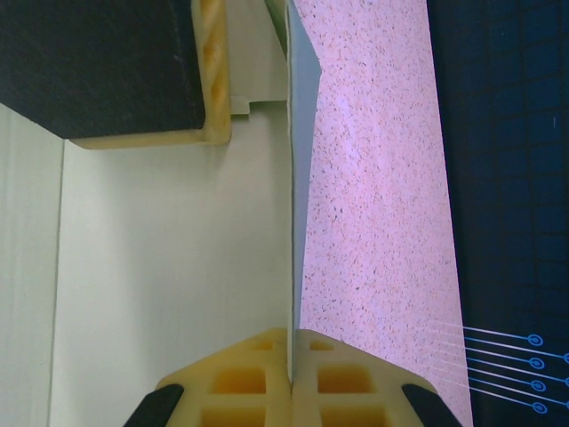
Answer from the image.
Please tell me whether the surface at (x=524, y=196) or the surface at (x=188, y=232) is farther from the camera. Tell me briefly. The more distant is the surface at (x=524, y=196).
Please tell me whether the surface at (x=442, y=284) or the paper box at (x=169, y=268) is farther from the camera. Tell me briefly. The more distant is the surface at (x=442, y=284).
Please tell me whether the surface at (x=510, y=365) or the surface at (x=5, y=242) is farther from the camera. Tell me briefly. The more distant is the surface at (x=510, y=365).
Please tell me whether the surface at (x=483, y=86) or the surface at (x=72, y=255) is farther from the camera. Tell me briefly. The more distant is the surface at (x=483, y=86).
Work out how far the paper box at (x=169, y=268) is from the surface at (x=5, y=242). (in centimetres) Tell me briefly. Best guess: 6.1cm.
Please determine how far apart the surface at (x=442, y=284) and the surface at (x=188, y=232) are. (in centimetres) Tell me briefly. roughly 39.3cm
